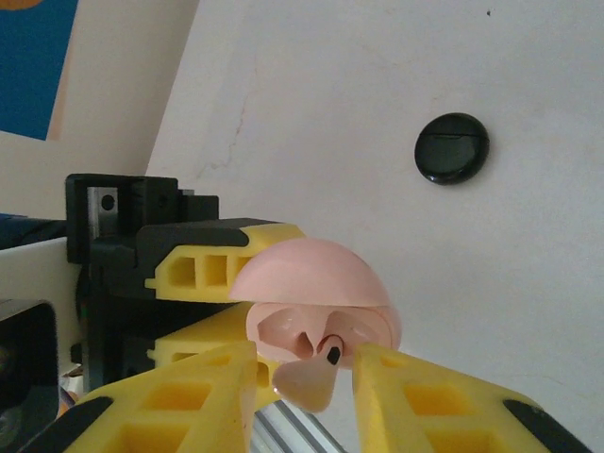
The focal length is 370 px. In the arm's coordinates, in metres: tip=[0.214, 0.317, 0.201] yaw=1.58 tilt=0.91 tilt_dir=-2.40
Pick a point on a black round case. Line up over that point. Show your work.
Black round case: at (452, 147)
Where the gripper would land: (305, 359)
Error right in the image ≈ -0.016 m (measured parallel to the ground, though from here the point appears right of the landing spot)
Error up in the image ≈ 0.110 m
Image right, in the arm's axes = (cos(yaw), sin(yaw)) = (cos(1.58), sin(1.58)) = (-0.009, 1.000)
Image up, in the arm's axes = (-sin(yaw), cos(yaw)) = (-1.000, -0.009)
Move = error right × image right + error up × image up = -0.016 × (-0.009, 1.000) + 0.110 × (-1.000, -0.009) = (-0.110, -0.017) m
New position = tip + move = (0.214, 0.317) + (-0.110, -0.017) = (0.104, 0.300) m
Distance to move = √((-0.110)² + (-0.017)²) = 0.111 m
Lined up before moving (within 0.02 m)? 0.111 ≥ 0.02, so no
